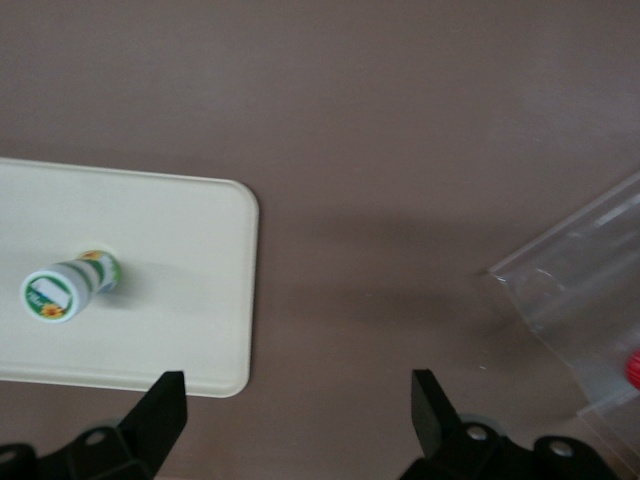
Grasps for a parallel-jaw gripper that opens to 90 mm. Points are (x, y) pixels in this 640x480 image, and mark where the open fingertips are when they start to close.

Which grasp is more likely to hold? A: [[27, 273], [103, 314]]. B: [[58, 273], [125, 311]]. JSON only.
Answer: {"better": "A", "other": "finger_hits_object"}

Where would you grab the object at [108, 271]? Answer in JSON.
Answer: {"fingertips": [[47, 254], [91, 317]]}

